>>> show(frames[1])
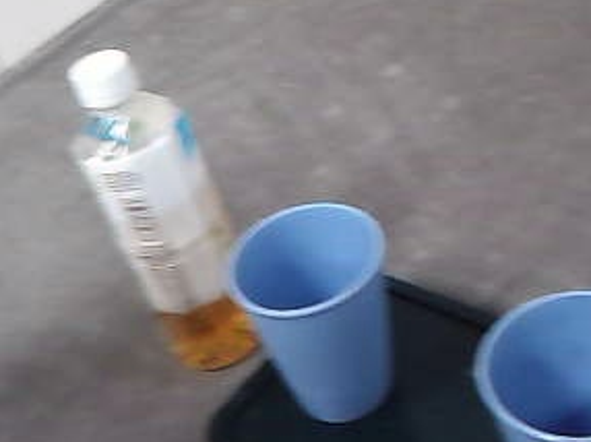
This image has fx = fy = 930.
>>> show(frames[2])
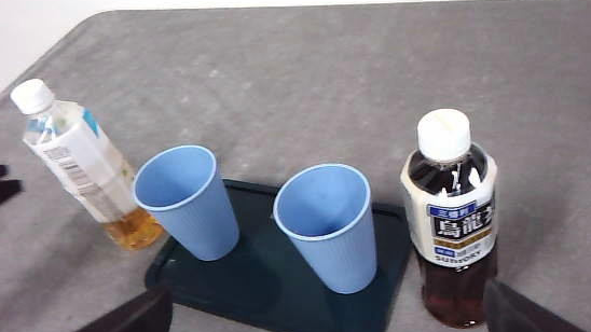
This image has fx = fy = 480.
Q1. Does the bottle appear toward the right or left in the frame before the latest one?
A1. Left

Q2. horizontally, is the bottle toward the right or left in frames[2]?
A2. Left

